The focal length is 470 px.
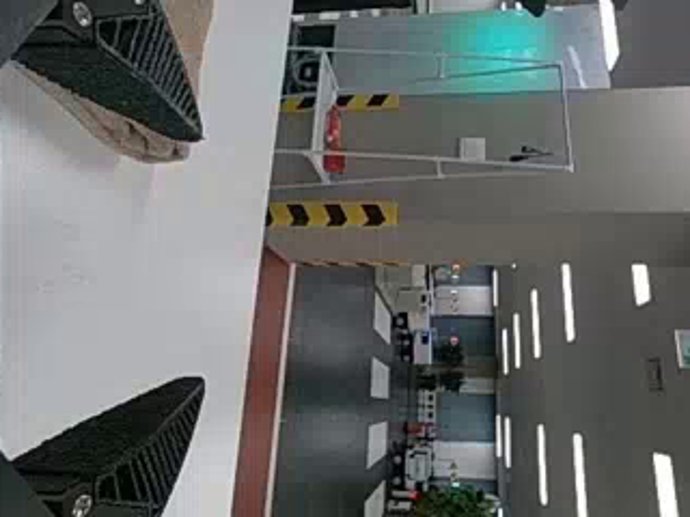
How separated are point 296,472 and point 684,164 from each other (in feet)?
10.051

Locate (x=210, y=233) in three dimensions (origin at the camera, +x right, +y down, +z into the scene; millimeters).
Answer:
(-137, -25, 495)

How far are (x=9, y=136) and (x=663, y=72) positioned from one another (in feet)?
14.153

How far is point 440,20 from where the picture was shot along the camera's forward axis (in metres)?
2.603

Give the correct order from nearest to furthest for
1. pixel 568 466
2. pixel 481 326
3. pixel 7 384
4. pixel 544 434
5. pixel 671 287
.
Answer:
pixel 7 384 < pixel 671 287 < pixel 568 466 < pixel 544 434 < pixel 481 326

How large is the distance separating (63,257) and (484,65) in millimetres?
2518

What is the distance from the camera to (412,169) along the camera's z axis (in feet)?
7.606

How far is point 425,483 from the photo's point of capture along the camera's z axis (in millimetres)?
9484

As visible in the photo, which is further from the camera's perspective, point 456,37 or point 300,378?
point 300,378

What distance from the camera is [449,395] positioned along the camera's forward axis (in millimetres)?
12380

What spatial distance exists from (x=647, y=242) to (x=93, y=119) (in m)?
2.670

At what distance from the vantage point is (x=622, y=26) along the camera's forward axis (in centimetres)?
419.3

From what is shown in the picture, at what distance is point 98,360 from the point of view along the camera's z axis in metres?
0.344

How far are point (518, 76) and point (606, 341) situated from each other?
3.546m

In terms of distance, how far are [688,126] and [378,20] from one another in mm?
1733

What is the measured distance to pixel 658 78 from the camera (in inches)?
136.19

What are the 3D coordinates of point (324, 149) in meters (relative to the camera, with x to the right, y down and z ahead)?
(-0.089, -0.502, 2.176)

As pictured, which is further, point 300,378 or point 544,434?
point 544,434

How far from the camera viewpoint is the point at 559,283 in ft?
22.431

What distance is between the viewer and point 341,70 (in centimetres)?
257.8

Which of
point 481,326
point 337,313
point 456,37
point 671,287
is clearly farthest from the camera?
point 481,326

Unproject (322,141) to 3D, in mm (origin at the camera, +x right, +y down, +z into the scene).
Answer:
(-97, -534, 2144)

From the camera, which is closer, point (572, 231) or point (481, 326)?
point (572, 231)
